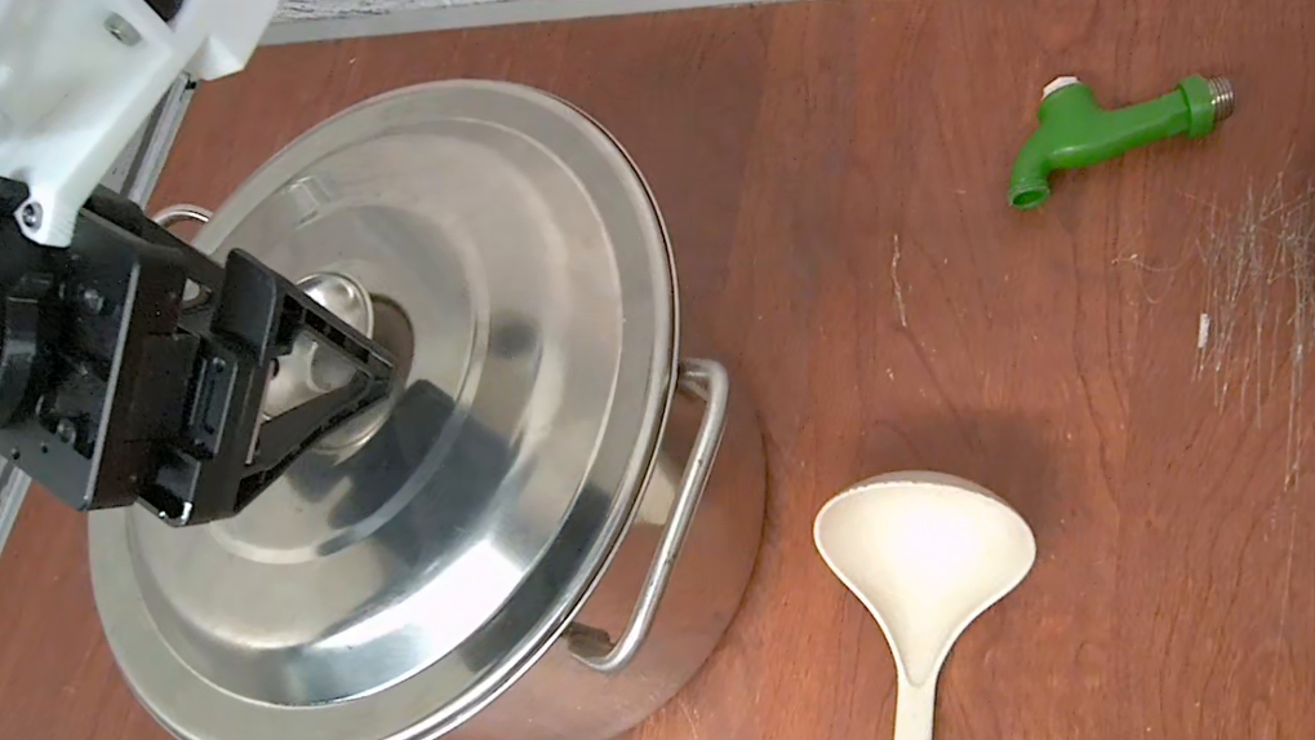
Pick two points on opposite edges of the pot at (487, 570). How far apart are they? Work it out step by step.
Physical size: about 25.6 cm
Edges: (388, 94), (447, 737)
Size in the image = sqrt((447 - 388)^2 + (737 - 94)^2) = 646 px
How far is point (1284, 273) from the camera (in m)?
0.40
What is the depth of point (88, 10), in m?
0.23
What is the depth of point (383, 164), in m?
0.37
